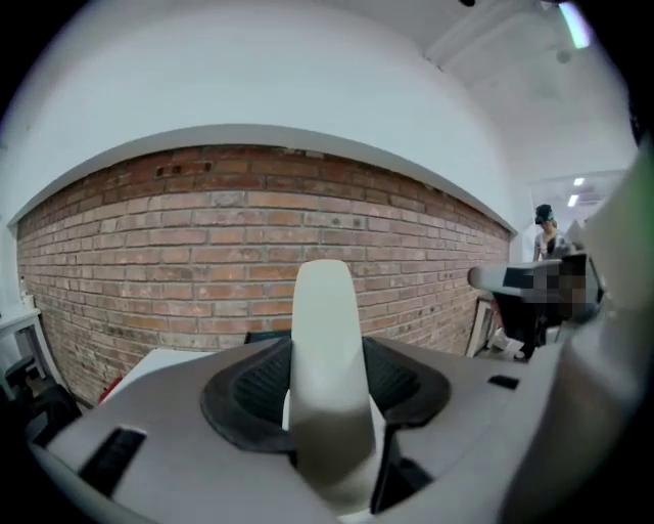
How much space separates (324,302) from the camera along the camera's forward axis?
106 mm

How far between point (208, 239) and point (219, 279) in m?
0.13

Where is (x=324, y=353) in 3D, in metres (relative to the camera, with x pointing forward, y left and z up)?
(0.085, 0.002, -0.055)

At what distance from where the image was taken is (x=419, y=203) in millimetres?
672

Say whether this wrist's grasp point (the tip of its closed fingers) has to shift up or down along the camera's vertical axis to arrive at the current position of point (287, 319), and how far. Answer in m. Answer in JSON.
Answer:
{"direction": "down", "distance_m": 0.147}

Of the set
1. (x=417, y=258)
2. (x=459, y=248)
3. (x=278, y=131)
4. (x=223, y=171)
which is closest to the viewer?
(x=278, y=131)

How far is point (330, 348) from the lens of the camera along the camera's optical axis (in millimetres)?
87

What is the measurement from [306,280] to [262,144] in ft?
1.87

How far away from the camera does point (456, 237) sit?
79.8 centimetres

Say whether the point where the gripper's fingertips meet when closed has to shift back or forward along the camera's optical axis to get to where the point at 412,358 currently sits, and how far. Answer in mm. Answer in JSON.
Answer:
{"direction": "back", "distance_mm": 51}

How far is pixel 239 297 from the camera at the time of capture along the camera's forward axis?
0.46 metres

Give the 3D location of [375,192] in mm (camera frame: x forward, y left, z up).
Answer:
(587, -198, 285)

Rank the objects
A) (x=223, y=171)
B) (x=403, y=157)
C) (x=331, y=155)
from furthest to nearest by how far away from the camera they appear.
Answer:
(x=331, y=155), (x=403, y=157), (x=223, y=171)

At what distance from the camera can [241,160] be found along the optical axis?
42.4 centimetres

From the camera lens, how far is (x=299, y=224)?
0.50 meters

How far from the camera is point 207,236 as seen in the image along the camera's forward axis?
1.356 ft

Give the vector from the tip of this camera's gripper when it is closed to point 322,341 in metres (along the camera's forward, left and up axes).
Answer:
(-0.019, 0.011, 0.004)

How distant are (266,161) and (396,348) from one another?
0.59 m

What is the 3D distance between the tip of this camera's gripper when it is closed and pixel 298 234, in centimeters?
43.2

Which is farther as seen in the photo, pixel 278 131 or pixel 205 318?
pixel 205 318

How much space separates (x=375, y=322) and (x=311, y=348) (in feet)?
2.02

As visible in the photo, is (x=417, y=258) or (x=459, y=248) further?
(x=459, y=248)

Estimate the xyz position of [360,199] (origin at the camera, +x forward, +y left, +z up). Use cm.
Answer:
(56.6, -12.7, 24.5)

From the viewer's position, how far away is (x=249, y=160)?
1.419ft

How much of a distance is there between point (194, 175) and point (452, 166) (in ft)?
3.55

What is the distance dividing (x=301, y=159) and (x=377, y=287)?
57.1cm

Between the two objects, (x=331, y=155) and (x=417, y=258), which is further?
(x=417, y=258)
